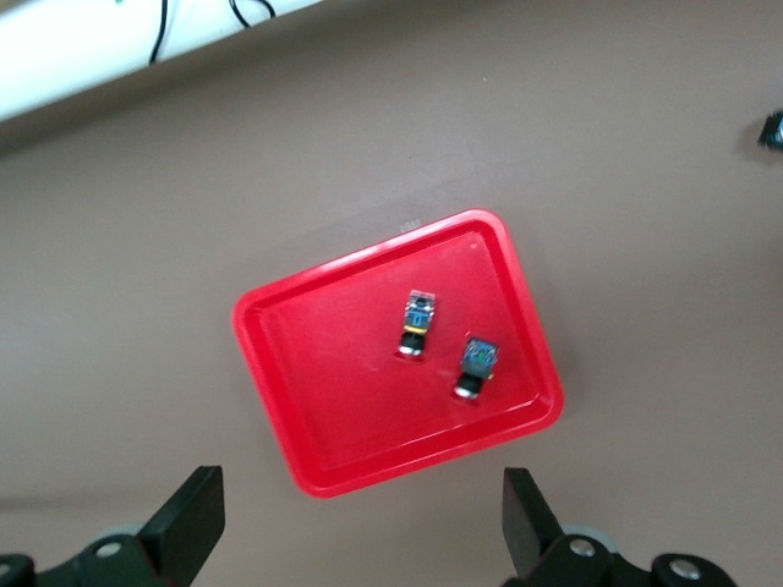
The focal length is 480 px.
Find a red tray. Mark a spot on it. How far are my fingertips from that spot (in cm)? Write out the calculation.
Where the fingertips would meet: at (365, 478), depth: about 16.4 cm
Red tray: at (332, 379), depth: about 57.6 cm
Ahead = object depth - fingertip depth = 57.6 - 16.4 = 41.2 cm
Right of the fingertips: about -6.6 cm
Down from the fingertips: about 3.6 cm
Straight-line distance = sqrt(ahead^2 + right^2 + down^2) = sqrt(41.2^2 + (-6.6)^2 + 3.6^2) = 41.9 cm
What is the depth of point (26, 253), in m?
0.590
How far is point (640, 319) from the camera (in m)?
0.543
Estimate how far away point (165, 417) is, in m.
0.597
